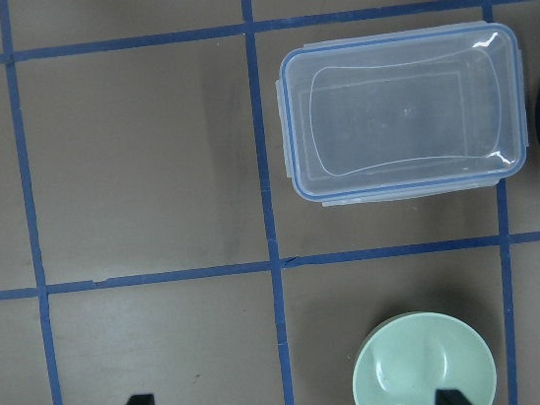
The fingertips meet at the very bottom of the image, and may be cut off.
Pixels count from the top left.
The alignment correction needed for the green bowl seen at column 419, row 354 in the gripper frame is 15.5 cm to the right and 9.9 cm down.
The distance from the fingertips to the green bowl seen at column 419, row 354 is 35.9 cm.
